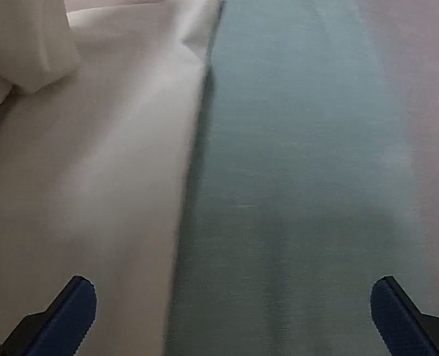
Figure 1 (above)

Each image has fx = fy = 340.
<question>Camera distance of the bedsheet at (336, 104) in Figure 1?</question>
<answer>19.3 cm.</answer>
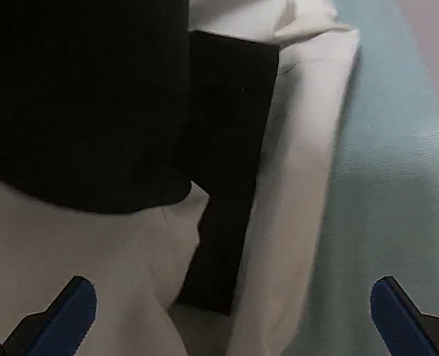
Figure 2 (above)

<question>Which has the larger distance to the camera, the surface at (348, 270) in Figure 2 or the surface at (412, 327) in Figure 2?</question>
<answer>The surface at (348, 270) in Figure 2.</answer>
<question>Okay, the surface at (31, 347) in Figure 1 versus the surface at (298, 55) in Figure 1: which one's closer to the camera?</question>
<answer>The surface at (31, 347) in Figure 1.</answer>
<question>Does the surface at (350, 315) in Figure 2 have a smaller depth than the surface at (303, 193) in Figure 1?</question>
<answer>Yes.</answer>
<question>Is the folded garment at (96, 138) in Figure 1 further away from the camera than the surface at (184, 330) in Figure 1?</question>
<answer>Yes.</answer>
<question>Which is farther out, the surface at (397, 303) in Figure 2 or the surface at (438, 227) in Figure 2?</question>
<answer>The surface at (438, 227) in Figure 2.</answer>
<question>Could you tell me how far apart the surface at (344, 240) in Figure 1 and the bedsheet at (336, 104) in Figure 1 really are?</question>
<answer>8.2 cm.</answer>
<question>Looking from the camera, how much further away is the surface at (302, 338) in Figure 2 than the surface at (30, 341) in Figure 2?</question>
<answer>8.4 cm.</answer>
